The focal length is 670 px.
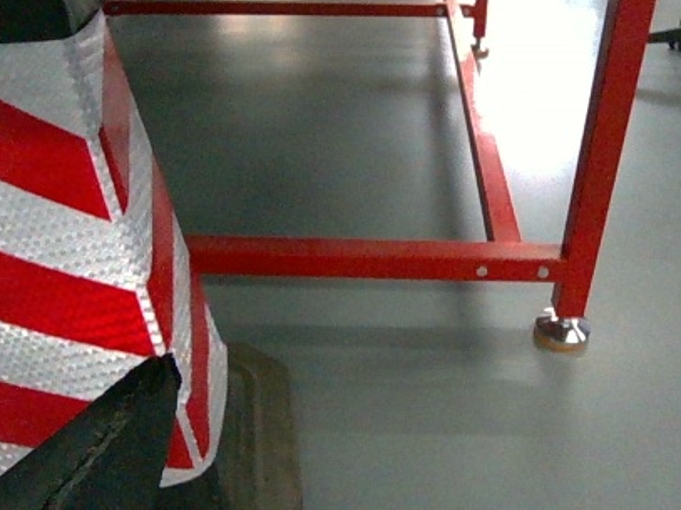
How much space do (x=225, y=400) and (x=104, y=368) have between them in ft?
0.60

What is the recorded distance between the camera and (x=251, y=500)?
700 millimetres

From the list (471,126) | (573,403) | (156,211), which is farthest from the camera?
(471,126)

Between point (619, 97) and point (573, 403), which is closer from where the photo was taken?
point (619, 97)

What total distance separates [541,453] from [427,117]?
0.96 m

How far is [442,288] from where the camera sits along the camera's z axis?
3.327ft

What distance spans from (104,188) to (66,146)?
4.0 centimetres

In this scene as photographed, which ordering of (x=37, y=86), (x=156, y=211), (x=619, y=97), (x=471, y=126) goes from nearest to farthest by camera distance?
(x=37, y=86), (x=156, y=211), (x=619, y=97), (x=471, y=126)

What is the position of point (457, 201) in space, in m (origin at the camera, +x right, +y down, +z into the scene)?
(0.214, -0.098, 1.212)

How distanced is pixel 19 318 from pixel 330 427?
0.39m

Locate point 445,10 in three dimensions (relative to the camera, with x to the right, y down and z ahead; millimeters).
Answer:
(316, -734, 1958)

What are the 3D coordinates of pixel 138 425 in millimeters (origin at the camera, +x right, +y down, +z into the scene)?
(-25, 21, 87)

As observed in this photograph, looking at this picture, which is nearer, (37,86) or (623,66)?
(37,86)

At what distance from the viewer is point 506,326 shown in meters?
0.94

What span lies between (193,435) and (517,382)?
0.43 m

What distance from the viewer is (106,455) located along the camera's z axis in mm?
80

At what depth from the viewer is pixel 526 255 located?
0.85 meters

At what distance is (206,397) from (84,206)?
0.24 m

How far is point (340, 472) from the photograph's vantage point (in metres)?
0.76

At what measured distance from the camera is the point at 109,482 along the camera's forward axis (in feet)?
0.27

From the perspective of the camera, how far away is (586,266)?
2.757ft

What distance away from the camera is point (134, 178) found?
549mm
